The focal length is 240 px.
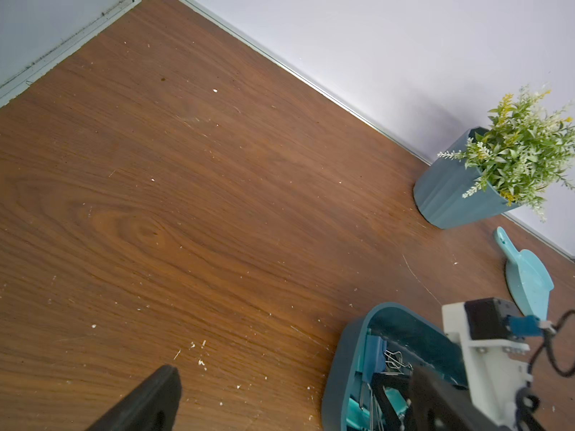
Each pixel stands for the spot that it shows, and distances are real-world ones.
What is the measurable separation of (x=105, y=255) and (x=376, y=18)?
49.1cm

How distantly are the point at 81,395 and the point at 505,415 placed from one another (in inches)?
13.34

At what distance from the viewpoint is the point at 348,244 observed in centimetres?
36.7

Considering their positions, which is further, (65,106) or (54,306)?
(65,106)

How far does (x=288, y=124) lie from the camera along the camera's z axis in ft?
1.391

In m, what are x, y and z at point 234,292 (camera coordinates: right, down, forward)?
(-0.061, 0.085, 0.280)

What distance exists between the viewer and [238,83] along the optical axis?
1.368 ft

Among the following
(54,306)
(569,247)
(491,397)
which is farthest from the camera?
(569,247)

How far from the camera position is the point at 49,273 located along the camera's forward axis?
228mm

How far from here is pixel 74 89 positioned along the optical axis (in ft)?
1.020

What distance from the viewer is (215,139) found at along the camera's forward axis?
1.163 ft

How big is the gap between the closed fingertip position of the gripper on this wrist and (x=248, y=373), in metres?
0.195

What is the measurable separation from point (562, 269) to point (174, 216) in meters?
0.893

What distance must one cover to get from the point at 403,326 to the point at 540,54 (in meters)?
0.437

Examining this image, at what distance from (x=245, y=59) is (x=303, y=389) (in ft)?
1.607

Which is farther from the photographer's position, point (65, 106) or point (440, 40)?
point (440, 40)

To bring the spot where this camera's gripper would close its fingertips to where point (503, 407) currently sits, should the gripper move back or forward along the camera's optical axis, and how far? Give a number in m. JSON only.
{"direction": "forward", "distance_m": 0.076}

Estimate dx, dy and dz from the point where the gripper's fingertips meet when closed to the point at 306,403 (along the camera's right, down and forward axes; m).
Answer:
(0.019, 0.140, 0.166)

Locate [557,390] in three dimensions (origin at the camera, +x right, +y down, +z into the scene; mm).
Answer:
(500, 300, 417)

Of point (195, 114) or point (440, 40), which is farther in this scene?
point (440, 40)

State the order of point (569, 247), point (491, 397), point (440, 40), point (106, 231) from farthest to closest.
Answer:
point (569, 247) → point (440, 40) → point (106, 231) → point (491, 397)

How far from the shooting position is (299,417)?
251mm

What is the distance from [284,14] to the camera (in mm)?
434

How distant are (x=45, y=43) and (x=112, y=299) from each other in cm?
33.5

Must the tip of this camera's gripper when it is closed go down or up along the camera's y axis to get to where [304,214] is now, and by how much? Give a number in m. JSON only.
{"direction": "up", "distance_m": 0.056}

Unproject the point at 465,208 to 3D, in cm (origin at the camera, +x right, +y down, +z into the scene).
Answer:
(29.1, -1.1, 39.0)

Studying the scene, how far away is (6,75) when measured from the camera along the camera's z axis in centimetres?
30.1
